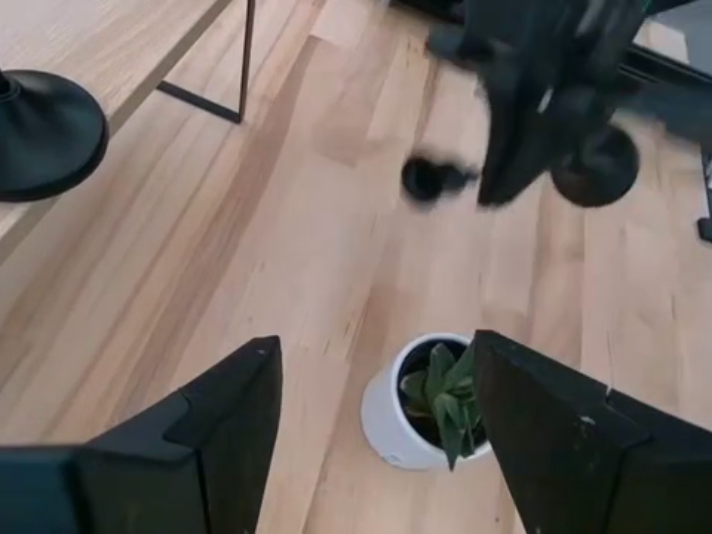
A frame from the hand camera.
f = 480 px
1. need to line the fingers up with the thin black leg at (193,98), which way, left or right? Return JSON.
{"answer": "left"}
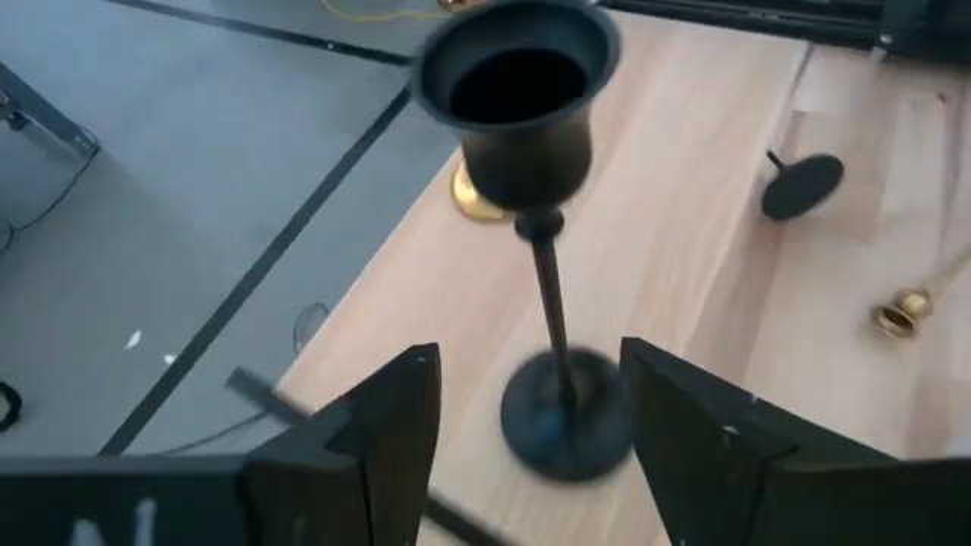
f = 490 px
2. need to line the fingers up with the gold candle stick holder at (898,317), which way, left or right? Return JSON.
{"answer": "right"}
